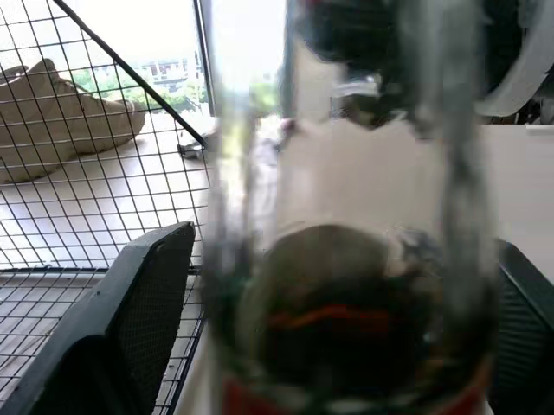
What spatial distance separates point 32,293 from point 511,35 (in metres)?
0.284

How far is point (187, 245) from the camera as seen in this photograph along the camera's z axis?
94 millimetres

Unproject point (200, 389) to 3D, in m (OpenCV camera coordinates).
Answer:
(-0.035, 0.083, 0.155)

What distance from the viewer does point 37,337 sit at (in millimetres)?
189

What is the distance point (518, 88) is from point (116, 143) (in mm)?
500

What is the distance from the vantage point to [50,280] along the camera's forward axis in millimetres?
229

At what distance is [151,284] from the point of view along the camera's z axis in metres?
0.069

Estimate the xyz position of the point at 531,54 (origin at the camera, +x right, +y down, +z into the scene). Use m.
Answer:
(0.083, -0.050, 0.111)

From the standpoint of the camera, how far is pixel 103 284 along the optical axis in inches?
2.62

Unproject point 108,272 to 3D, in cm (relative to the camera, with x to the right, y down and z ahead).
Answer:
(-3.5, 1.3, 7.0)

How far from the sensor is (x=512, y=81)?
118mm

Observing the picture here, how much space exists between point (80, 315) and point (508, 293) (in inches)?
3.26

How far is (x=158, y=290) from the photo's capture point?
0.237 ft

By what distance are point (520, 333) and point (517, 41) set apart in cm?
10.0

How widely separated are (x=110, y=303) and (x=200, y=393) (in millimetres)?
113

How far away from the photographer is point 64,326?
0.197 feet

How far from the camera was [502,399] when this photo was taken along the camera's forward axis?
6.7 centimetres
